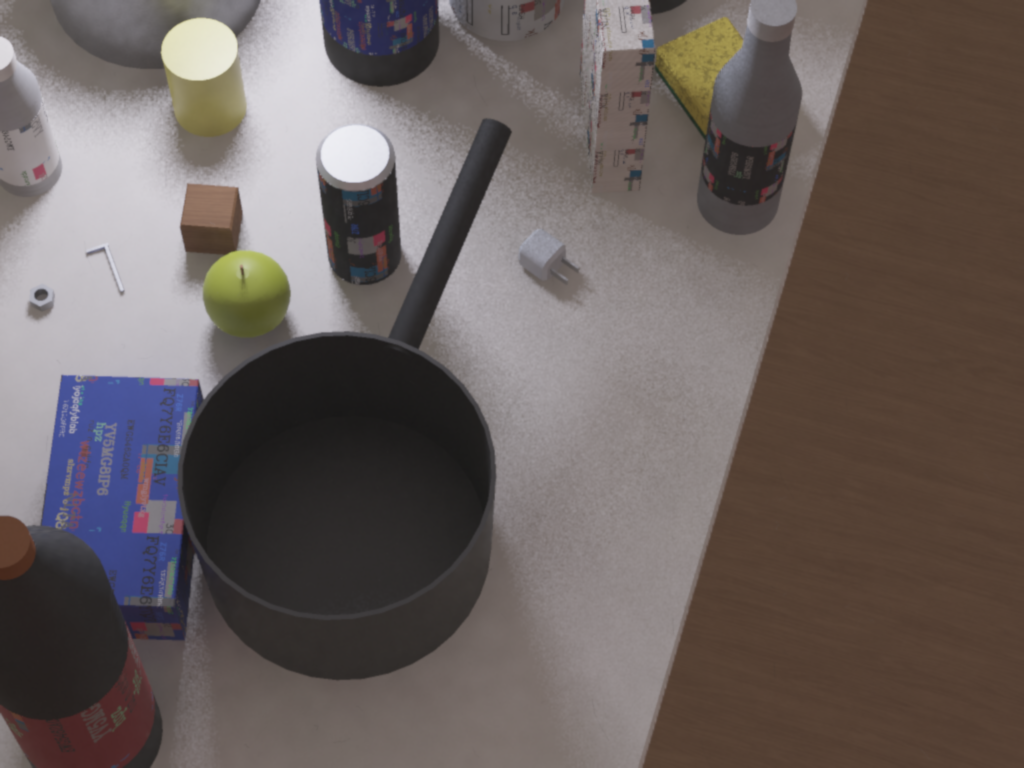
As far as I can tell, the box at [127, 490] is 1.46 m from the camera.
As for the spot at pixel [933, 614] and the spot at pixel [558, 755], the farther away is the spot at pixel [933, 614].
Seen from the camera, of the spot at pixel [411, 16] and the spot at pixel [851, 62] the further one is the spot at pixel [851, 62].
